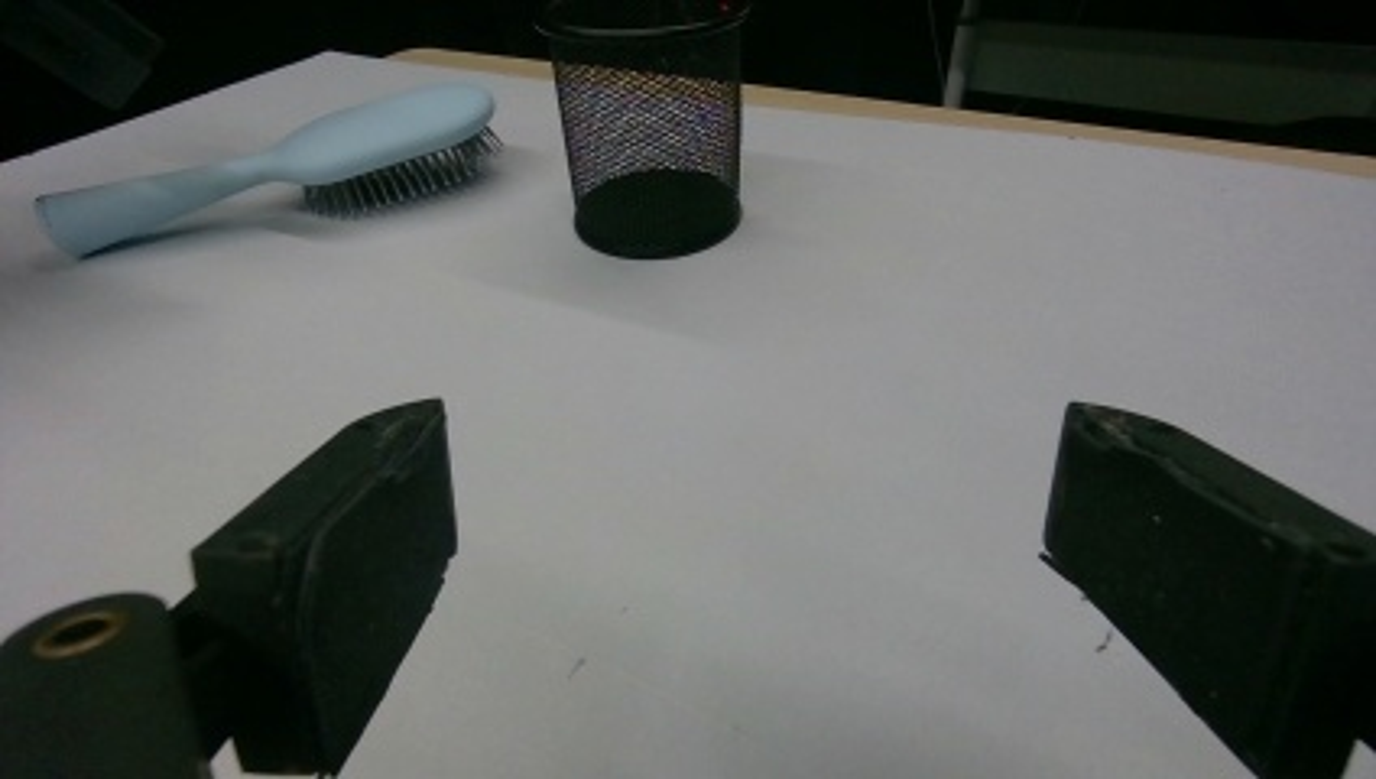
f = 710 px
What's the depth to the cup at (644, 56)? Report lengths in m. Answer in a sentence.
The camera is separated from the cup at (644, 56) by 0.265 meters.

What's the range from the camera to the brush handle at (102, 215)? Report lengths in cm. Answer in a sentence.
The distance from the camera to the brush handle at (102, 215) is 34.6 centimeters.

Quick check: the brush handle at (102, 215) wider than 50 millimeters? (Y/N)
N.

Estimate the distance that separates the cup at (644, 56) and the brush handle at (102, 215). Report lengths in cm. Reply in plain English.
Straight-line distance, the cup at (644, 56) to the brush handle at (102, 215): 28.8 centimeters.

